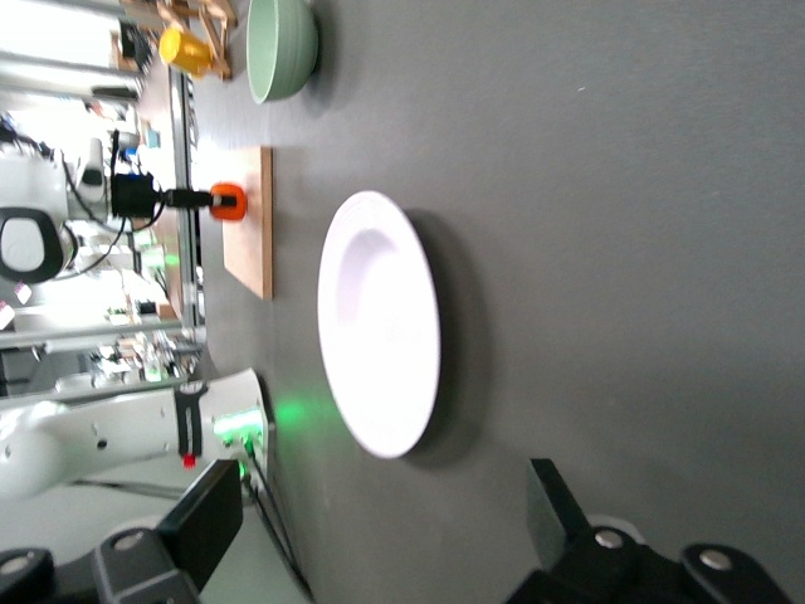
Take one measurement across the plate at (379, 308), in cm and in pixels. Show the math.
Actual size: about 20.9 cm
Edge pixels: (379, 193), (379, 456)
Size in the image = 456 - 193 = 263 px
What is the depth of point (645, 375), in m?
0.226
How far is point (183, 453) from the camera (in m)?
0.806
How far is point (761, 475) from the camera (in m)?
0.186
